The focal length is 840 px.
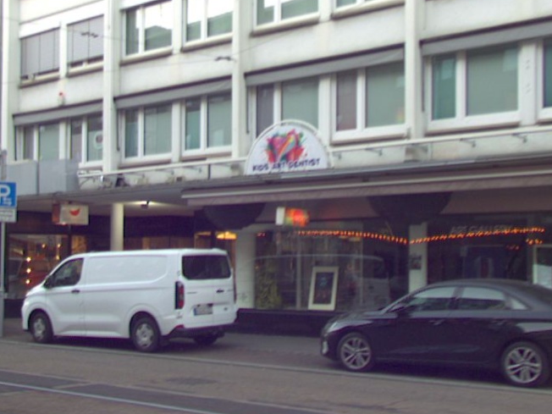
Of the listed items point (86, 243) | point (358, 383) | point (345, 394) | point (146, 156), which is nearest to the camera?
point (345, 394)

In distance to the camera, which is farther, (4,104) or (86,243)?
(86,243)

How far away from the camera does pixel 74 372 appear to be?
1260 centimetres

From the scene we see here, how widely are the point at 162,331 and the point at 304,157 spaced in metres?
4.71

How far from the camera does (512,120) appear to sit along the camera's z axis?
16938 millimetres

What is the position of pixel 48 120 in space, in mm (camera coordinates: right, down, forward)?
(-6735, -2486, 24566)

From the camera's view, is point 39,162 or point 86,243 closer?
point 39,162

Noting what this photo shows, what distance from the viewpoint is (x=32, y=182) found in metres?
23.7

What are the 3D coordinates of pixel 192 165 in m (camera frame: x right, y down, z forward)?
(-2.06, -0.98, 20.57)

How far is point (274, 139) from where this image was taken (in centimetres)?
1805

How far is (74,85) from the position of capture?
24.2m

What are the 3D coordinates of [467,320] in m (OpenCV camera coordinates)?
(2.71, 1.58, 12.35)

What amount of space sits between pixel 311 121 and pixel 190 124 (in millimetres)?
3634

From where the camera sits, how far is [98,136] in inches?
936

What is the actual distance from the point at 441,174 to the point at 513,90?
2.74 metres

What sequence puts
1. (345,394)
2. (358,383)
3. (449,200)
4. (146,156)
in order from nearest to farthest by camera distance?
(345,394), (358,383), (449,200), (146,156)

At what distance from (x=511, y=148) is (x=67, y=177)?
1198 centimetres

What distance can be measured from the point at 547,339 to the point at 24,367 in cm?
788

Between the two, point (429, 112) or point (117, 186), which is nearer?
point (429, 112)

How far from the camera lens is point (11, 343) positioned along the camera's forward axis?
18.1 meters

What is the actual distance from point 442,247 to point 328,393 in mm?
7571

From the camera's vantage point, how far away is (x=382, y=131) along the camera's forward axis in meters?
18.5

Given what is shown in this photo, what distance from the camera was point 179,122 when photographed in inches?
859
